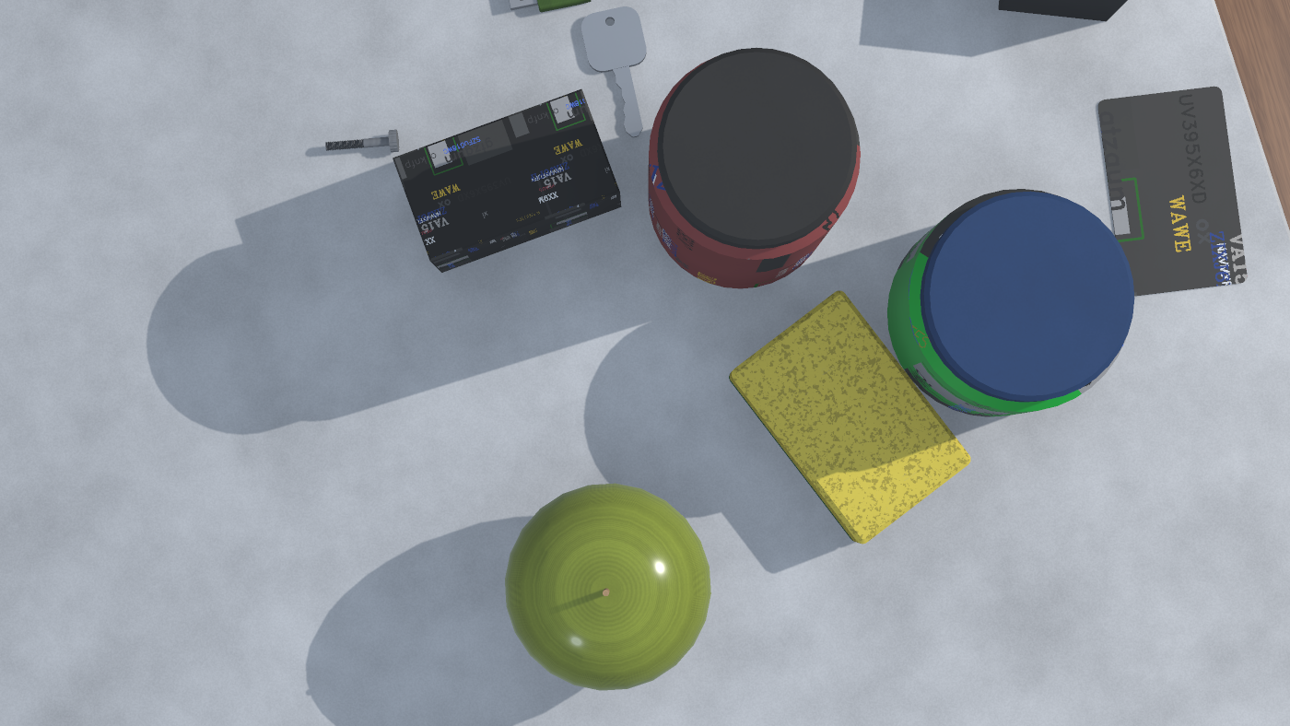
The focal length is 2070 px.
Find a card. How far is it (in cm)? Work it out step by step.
Location: (1173, 190)
Endpoints: (1159, 93), (1185, 289)
Size in the image = sqrt((1185 - 1159)**2 + (289 - 93)**2) = 198 px
Real size ~ 8.6 cm
Distance from the camera = focal length * real size / size in the image = 2070 * 8.6 / 198 = 89.9 cm
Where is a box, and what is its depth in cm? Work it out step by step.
Location: (509, 181)
Endpoints: (413, 216), (603, 147)
Size in the image = sqrt((603 - 413)**2 + (216 - 147)**2) = 202 px
Real size ~ 8.2 cm
Distance from the camera = focal length * real size / size in the image = 2070 * 8.2 / 202 = 84.0 cm
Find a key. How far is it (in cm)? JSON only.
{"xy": [617, 54], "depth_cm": 89.1}
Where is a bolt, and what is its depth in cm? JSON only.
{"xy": [367, 143], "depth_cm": 88.5}
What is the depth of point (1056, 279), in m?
0.790
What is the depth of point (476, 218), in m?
0.840
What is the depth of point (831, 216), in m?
0.761
